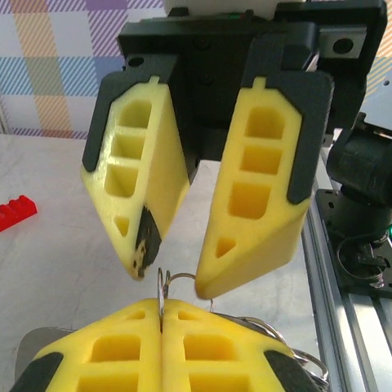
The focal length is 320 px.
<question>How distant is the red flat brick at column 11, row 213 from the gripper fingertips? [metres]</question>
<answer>0.430 meters from the fingertips.</answer>
